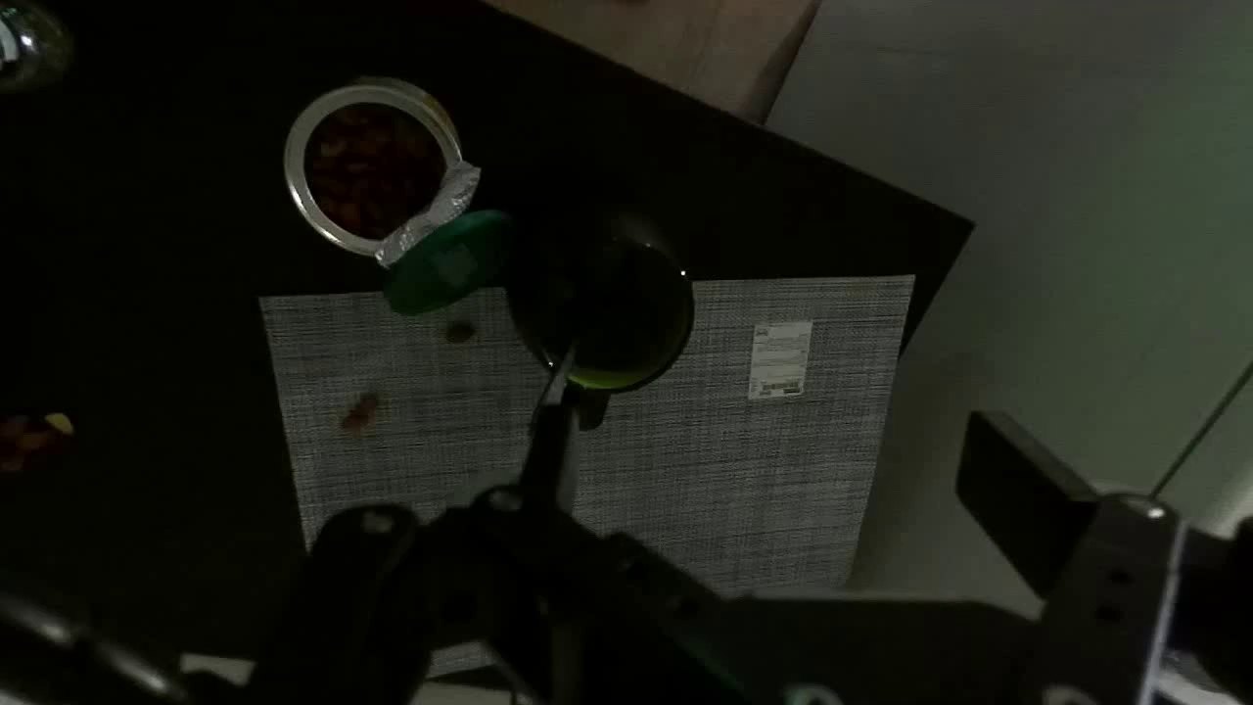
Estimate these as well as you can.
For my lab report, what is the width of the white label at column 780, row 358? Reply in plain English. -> 4.7 centimetres or so.
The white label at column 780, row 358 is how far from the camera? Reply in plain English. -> Looks like 53.7 centimetres.
